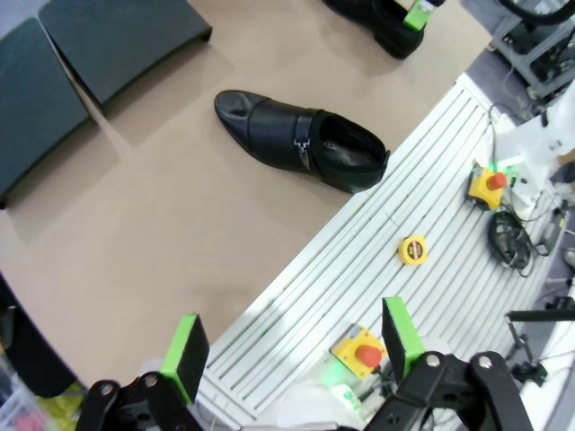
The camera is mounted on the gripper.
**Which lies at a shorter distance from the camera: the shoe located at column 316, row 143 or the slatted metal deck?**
The shoe.

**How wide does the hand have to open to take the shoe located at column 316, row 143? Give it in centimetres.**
Roughly 9.3cm.

